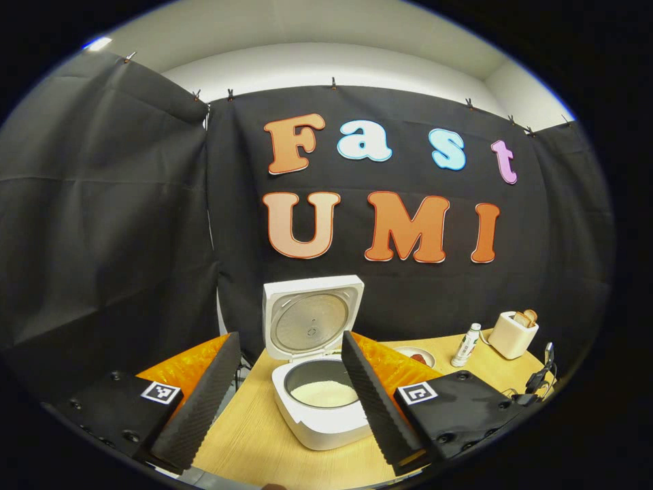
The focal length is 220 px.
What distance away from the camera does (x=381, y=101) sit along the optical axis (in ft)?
2.555

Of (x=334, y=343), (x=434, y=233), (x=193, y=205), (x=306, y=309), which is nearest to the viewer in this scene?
(x=306, y=309)

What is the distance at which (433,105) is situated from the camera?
766mm

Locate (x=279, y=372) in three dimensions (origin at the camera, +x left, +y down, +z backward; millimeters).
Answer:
(93, 334, -413)

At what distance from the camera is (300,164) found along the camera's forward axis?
0.812 metres

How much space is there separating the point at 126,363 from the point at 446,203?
1.307 meters

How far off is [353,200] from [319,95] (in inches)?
23.41

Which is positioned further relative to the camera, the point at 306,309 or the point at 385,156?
the point at 385,156

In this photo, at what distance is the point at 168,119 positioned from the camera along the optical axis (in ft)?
1.784

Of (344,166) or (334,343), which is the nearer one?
(334,343)

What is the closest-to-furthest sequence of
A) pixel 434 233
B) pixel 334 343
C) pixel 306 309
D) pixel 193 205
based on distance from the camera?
pixel 306 309, pixel 334 343, pixel 193 205, pixel 434 233

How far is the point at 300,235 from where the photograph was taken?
841mm

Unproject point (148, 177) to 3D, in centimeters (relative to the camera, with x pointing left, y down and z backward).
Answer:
(56.0, -25.3, -49.5)

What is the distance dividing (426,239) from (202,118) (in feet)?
3.943

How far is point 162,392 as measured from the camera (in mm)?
49

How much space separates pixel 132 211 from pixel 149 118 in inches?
16.30

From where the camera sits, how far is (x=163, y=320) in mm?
527

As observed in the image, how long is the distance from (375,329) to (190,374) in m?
0.917

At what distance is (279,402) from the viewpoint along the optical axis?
0.353 metres

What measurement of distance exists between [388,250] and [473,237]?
0.430 meters

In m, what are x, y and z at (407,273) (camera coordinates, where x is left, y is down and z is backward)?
(-0.334, 0.132, -0.846)

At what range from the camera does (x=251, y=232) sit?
0.864 meters
